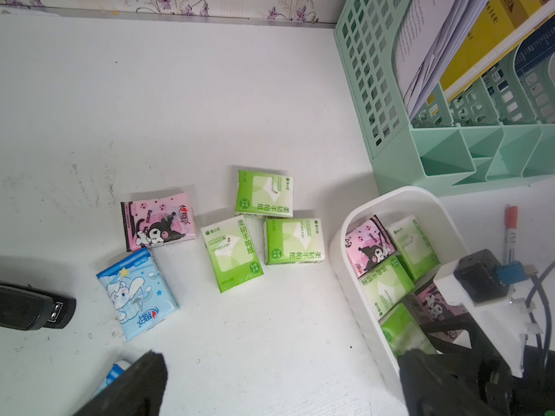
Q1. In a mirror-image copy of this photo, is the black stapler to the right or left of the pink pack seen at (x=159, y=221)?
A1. right

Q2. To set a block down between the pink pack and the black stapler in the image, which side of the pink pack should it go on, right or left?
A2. left

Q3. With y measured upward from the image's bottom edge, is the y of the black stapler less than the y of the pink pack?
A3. yes

